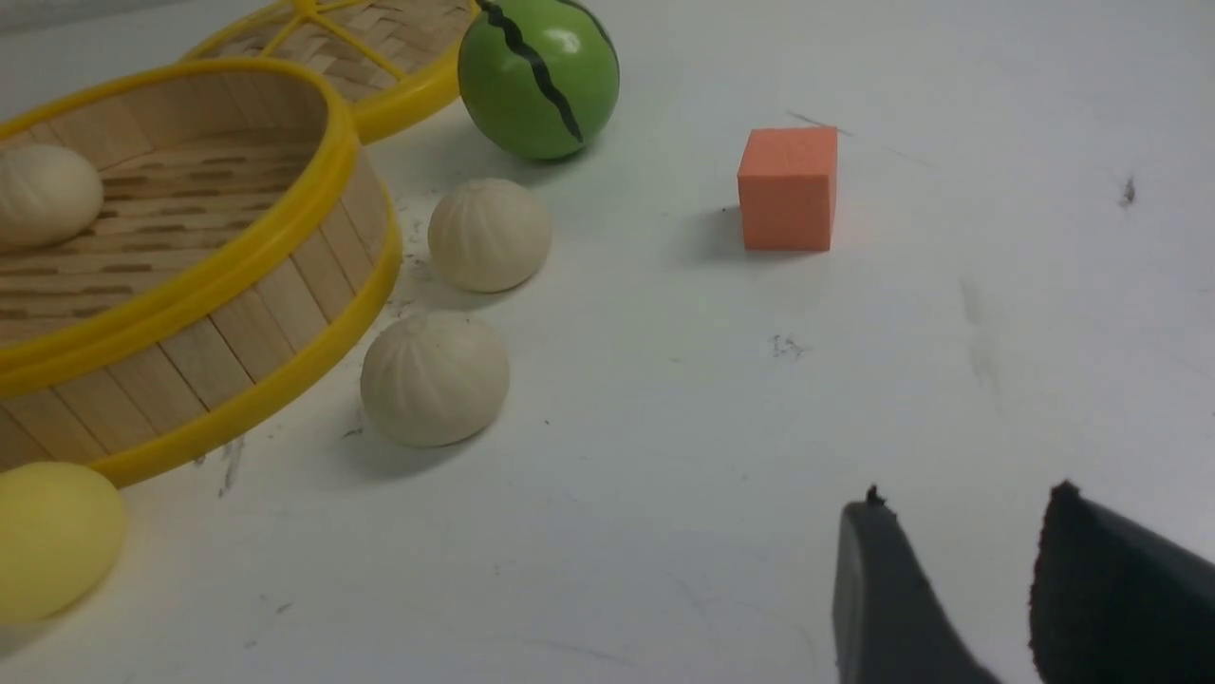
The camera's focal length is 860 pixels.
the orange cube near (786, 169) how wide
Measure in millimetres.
about 36mm

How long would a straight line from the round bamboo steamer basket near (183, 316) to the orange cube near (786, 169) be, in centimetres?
about 21.8cm

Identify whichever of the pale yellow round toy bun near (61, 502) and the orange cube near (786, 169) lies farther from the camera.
the orange cube

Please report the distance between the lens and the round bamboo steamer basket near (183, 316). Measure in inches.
about 11.5in

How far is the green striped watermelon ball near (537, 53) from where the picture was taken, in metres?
about 0.377m

